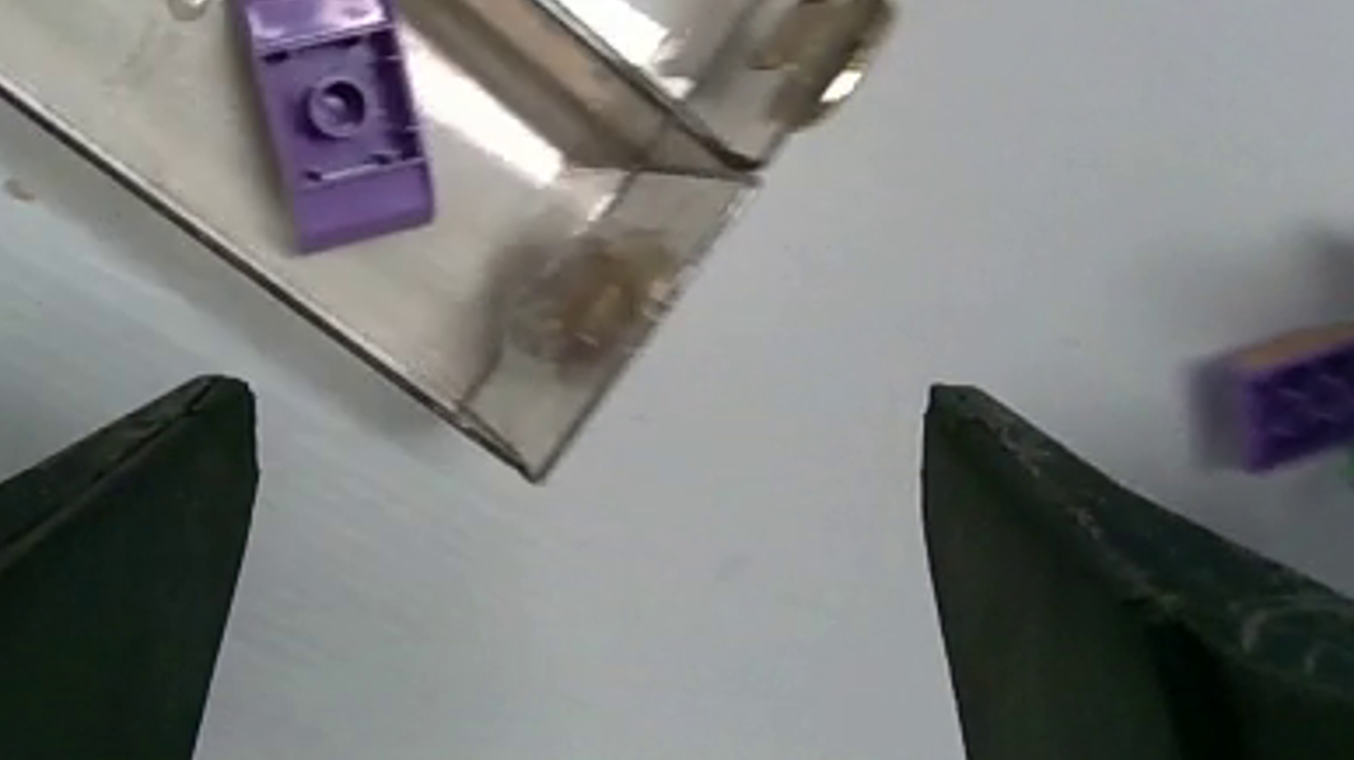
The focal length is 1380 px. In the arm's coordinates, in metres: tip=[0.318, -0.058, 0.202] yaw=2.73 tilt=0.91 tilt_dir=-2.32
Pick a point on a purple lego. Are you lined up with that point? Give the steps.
Purple lego: pixel (344, 124)
Spot straight below the gripper: (308, 298)
Gap right in the picture: about 0.006 m
Gap up in the picture: about 0.040 m
Picture right, in the arm's axes = (cos(yaw), sin(yaw)) = (cos(2.73), sin(2.73)) = (-0.916, 0.400)
Picture up, in the arm's axes = (-sin(yaw), cos(yaw)) = (-0.400, -0.916)
Move = gap right * picture right + gap up * picture up = 0.006 * (-0.916, 0.400) + 0.040 * (-0.400, -0.916) = (-0.021, -0.034) m
New position = tip + move = (0.318, -0.058) + (-0.021, -0.034) = (0.297, -0.092) m
Distance to move = sqrt((-0.021)^2 + (-0.034)^2) = 0.040 m
Lined up (within 0.02 m)? 0.040 >= 0.02, so no
